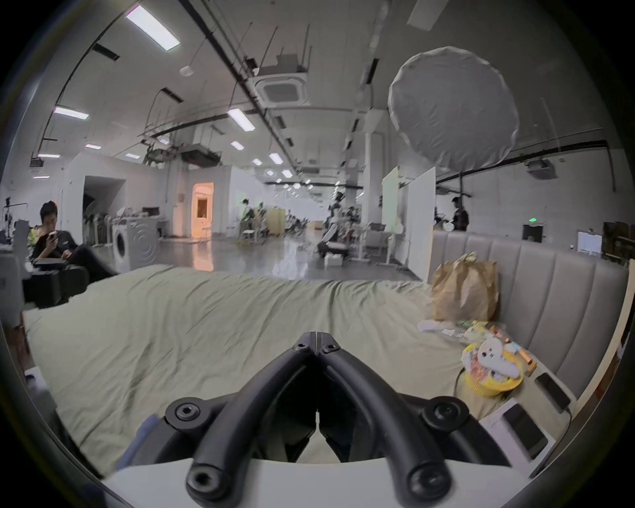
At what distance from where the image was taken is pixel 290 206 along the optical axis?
7.210 metres

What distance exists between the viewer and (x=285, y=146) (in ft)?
22.121

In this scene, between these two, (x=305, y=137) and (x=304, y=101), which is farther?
(x=305, y=137)

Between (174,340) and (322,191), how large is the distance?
7404mm

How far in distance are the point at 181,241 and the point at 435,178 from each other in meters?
7.289

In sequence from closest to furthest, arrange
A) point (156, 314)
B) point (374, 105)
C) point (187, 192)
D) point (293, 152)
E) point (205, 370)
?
point (205, 370)
point (156, 314)
point (374, 105)
point (187, 192)
point (293, 152)

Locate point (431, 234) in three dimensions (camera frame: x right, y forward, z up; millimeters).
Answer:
(715, 1045, 122)

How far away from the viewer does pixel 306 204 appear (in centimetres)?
720.1

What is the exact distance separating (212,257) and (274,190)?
4359 mm

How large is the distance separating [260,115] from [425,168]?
5869mm

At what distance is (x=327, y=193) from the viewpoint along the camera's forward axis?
7.251 m

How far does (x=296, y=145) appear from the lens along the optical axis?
7.030m

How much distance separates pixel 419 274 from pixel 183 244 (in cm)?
649.3

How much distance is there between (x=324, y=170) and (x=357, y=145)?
176.1 centimetres

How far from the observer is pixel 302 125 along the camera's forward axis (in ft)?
19.674

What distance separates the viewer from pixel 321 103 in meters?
4.776

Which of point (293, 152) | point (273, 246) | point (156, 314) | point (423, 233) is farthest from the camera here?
point (293, 152)

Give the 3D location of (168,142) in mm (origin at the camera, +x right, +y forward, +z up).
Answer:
(-5519, 4634, 4118)

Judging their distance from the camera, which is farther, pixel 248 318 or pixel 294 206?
pixel 294 206

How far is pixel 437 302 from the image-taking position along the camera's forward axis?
615mm

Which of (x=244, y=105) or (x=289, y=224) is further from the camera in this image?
(x=289, y=224)

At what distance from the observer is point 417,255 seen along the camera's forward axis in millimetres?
2961

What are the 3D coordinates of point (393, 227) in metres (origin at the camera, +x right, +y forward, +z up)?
(1.602, 3.735, 0.562)
